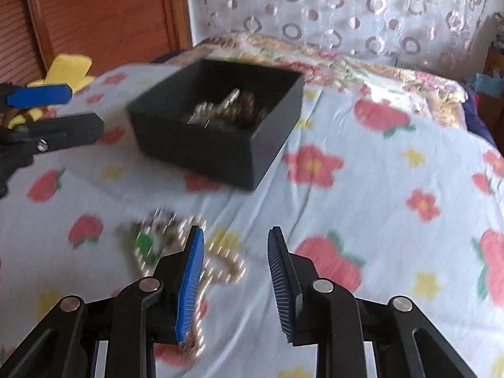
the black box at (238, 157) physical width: 14.3 cm
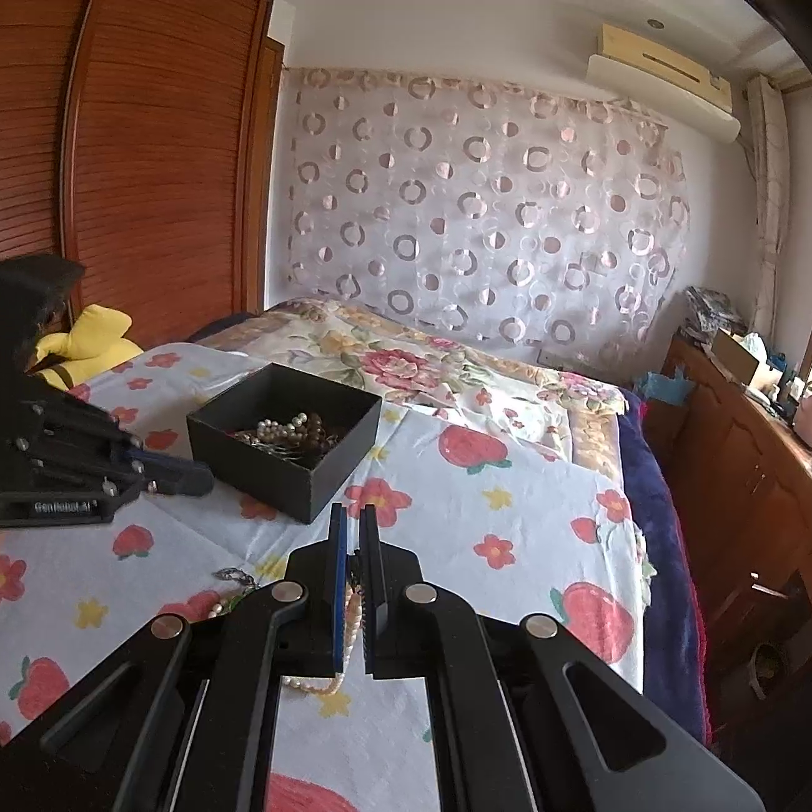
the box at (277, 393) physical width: 14.2 cm
